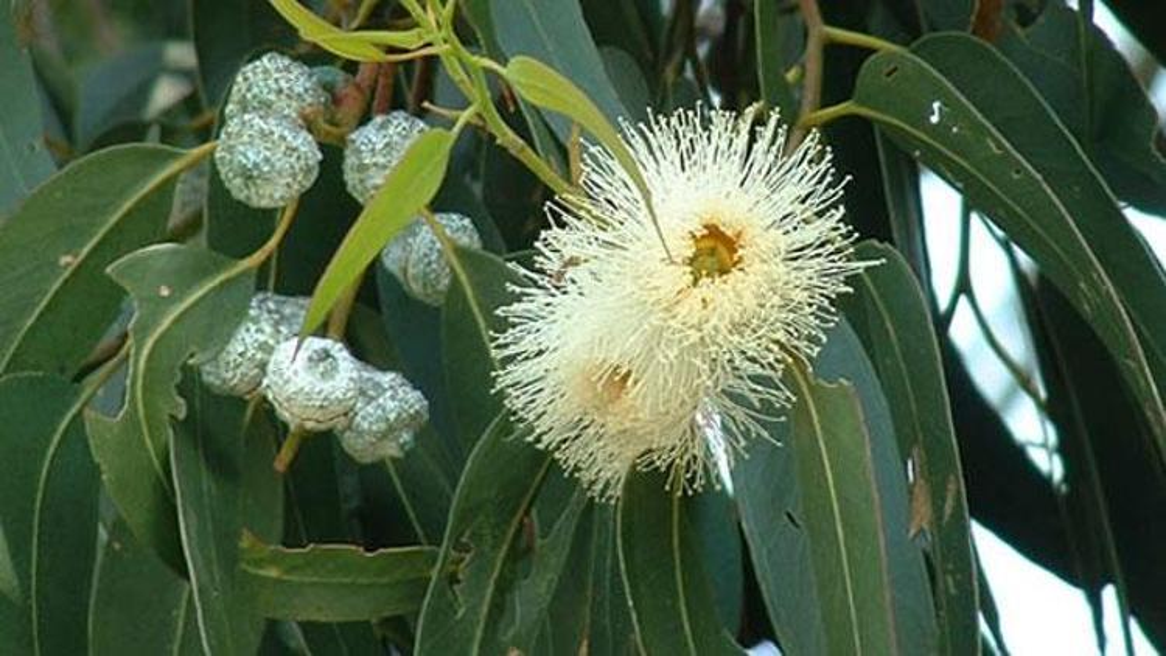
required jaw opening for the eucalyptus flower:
4.7 cm
